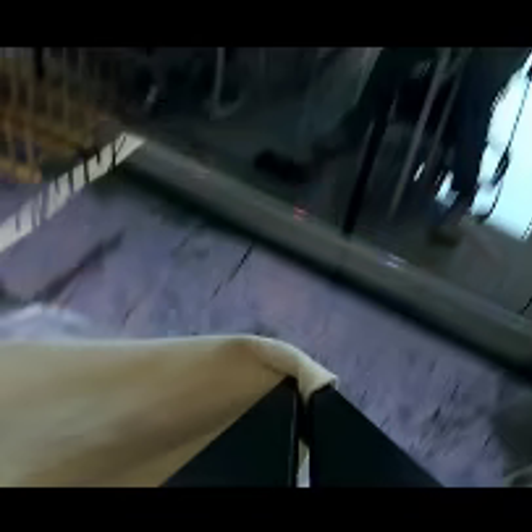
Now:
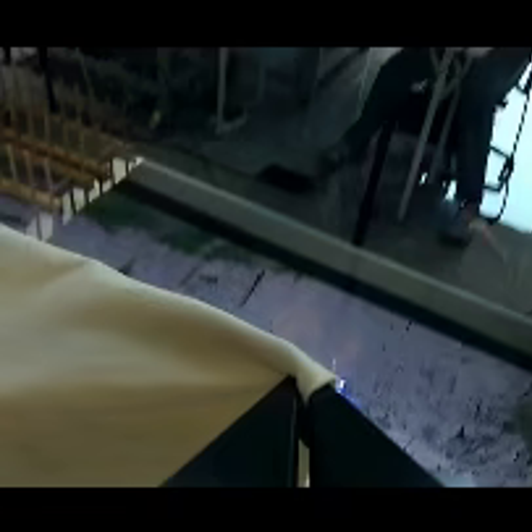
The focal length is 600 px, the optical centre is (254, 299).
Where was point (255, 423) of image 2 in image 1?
on the gripper
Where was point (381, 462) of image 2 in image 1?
on the gripper
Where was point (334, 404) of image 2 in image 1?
on the gripper
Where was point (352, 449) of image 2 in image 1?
on the gripper
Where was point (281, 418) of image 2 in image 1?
on the gripper
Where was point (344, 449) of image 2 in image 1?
on the gripper
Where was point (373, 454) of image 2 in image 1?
on the gripper
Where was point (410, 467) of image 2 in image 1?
on the gripper
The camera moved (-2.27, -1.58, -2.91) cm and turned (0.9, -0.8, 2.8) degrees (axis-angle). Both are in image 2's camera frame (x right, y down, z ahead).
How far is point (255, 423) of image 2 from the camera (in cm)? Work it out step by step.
Match in image 1: it moves with the camera, so can't triangulate
Depth by eye ~ 13.1 cm
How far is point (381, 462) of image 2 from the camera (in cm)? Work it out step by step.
Match in image 1: it moves with the camera, so can't triangulate
Depth by eye ~ 11.2 cm
